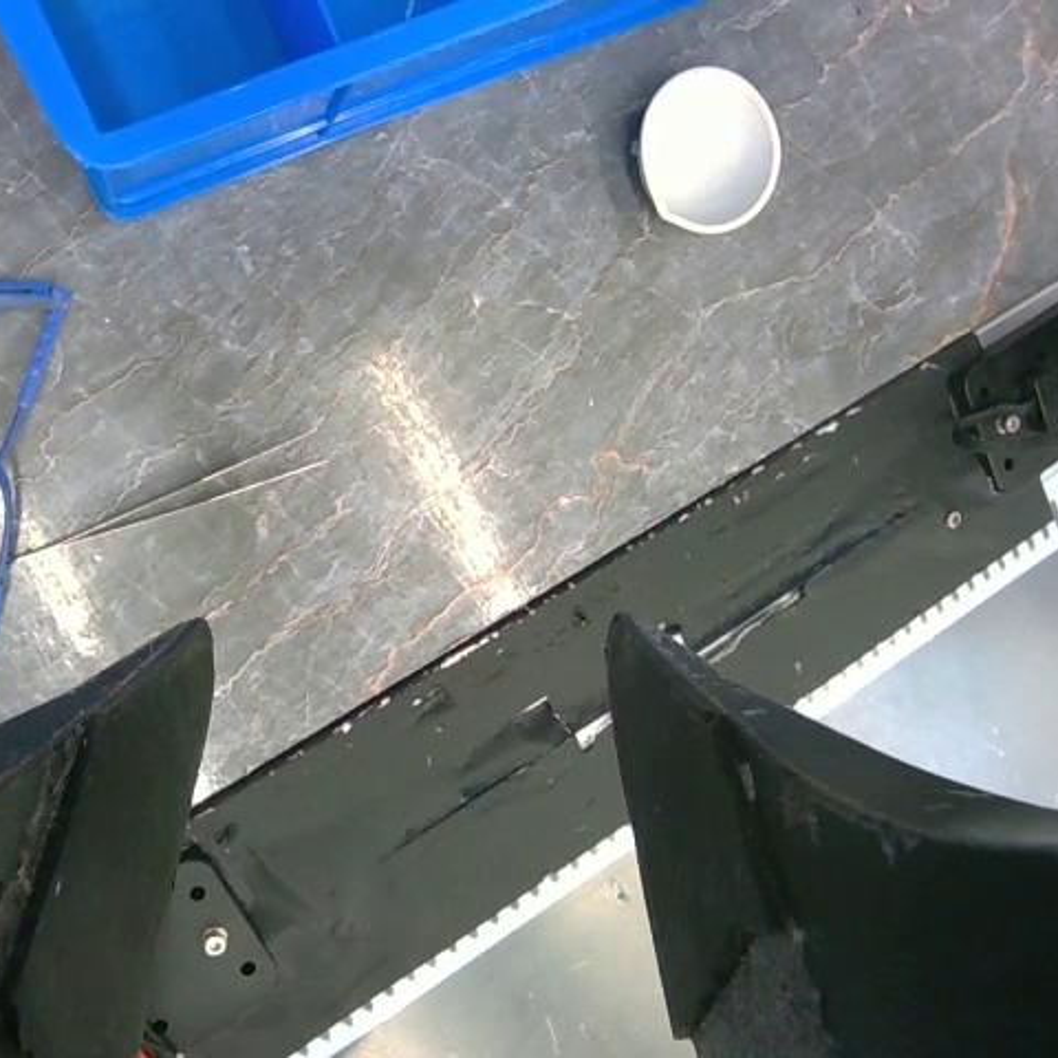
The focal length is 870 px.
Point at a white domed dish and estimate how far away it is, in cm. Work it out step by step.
Position in the image: (710, 153)
Edge pixels: (708, 67), (708, 232)
Apparent span = 232 - 67 = 165 px
Actual span ≈ 6.5 cm
Depth = focal length * actual span / apparent span = 870 * 6.5 / 165 = 34.3 cm
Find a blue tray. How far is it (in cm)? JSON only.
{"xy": [329, 65], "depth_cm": 24.6}
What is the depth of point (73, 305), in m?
0.31
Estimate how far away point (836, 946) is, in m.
0.07
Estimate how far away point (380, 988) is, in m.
0.37
